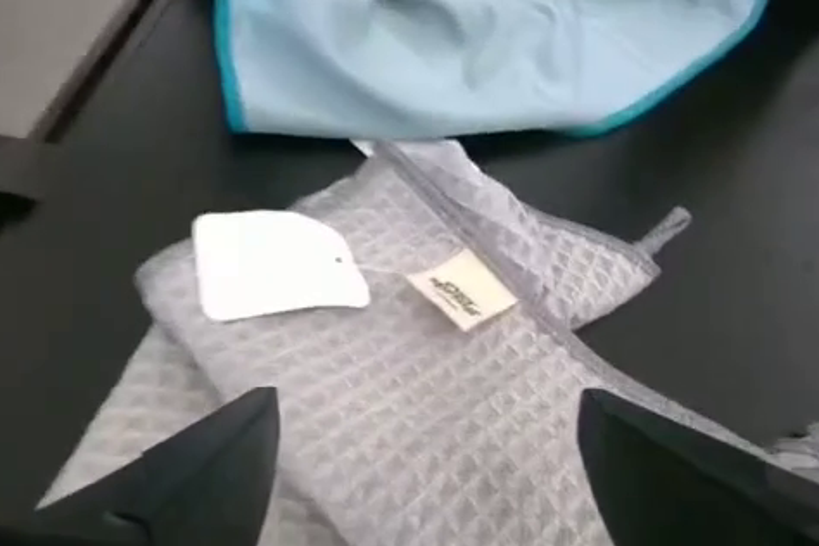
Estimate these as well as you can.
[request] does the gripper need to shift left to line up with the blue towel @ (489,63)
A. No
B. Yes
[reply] A. No
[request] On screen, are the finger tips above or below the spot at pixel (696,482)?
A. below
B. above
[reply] B. above
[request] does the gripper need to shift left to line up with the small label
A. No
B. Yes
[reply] A. No
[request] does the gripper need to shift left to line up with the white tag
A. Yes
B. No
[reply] A. Yes
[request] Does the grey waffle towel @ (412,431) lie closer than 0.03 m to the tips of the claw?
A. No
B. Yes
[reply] A. No
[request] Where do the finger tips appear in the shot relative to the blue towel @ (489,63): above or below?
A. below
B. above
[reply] A. below
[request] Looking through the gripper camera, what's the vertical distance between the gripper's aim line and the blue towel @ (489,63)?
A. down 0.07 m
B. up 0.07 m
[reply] B. up 0.07 m
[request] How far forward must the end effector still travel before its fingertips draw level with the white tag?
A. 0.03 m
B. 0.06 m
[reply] B. 0.06 m
